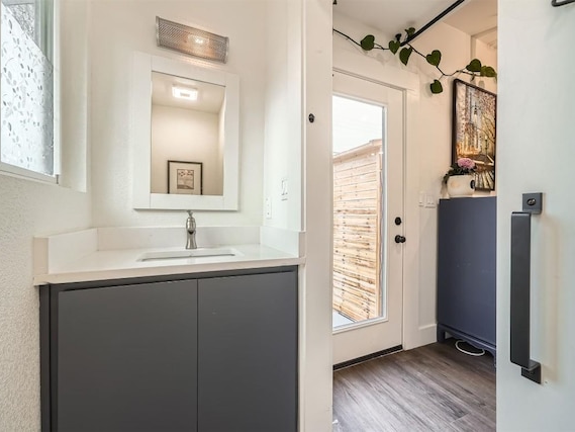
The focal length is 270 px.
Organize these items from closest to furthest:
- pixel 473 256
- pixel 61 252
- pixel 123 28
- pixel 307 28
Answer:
1. pixel 61 252
2. pixel 307 28
3. pixel 123 28
4. pixel 473 256

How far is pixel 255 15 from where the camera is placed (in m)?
1.76

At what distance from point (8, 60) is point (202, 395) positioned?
1281 mm

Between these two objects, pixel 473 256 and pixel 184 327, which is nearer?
pixel 184 327

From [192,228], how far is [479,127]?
8.27 feet

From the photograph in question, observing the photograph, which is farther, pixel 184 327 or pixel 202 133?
pixel 202 133

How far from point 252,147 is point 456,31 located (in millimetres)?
2057

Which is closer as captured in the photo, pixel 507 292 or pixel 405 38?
pixel 507 292

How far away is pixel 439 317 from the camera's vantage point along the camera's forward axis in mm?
2141

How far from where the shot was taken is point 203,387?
105 cm

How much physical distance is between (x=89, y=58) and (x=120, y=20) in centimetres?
28

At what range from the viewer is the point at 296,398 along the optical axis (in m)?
1.21

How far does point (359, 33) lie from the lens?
186 centimetres

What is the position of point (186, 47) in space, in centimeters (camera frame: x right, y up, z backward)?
(-58, 98, -159)

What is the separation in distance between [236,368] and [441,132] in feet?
7.46

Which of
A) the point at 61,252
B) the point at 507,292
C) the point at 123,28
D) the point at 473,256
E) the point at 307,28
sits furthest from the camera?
the point at 473,256

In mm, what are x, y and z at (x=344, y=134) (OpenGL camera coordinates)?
(407, 582, -1883)

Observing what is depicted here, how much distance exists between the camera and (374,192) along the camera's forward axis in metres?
1.96

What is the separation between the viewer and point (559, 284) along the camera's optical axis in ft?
1.42

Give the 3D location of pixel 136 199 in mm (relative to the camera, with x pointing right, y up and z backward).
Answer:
(-814, 88, -1499)

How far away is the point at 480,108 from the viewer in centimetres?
229

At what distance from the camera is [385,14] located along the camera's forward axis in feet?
5.91

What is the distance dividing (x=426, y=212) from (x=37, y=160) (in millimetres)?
2350
